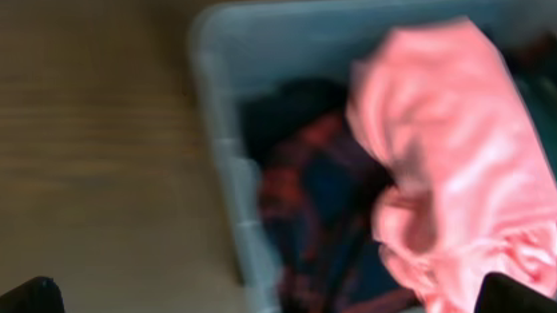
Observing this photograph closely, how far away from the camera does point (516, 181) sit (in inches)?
11.73

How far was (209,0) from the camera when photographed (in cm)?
42.7

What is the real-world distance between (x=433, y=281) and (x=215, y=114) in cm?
18.5

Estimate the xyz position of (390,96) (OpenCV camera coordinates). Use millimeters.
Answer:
(78, -42, 308)

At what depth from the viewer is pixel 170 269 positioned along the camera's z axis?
0.366 m

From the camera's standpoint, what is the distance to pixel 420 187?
29.5cm

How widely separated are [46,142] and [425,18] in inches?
13.17

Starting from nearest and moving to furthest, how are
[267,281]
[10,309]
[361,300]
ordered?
[10,309]
[267,281]
[361,300]

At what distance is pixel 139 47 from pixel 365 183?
0.783 feet

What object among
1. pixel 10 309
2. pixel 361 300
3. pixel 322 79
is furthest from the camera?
pixel 322 79

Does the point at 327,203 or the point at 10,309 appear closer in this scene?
the point at 10,309

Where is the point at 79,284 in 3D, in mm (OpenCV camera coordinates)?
(-160, 102, 343)

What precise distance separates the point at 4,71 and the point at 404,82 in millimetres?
326

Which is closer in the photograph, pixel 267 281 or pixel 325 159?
pixel 267 281

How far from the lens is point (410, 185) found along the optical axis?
0.980ft

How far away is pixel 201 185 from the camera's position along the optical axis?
388 mm

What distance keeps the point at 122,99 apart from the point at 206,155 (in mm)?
91

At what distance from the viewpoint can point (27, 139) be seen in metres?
0.351

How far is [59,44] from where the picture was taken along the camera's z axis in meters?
0.374

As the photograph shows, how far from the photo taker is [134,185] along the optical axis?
0.371 meters

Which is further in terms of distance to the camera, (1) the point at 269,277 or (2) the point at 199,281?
(2) the point at 199,281

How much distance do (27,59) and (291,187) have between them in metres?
0.257

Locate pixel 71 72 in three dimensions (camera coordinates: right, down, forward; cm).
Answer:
(-18.3, -7.4, 37.3)
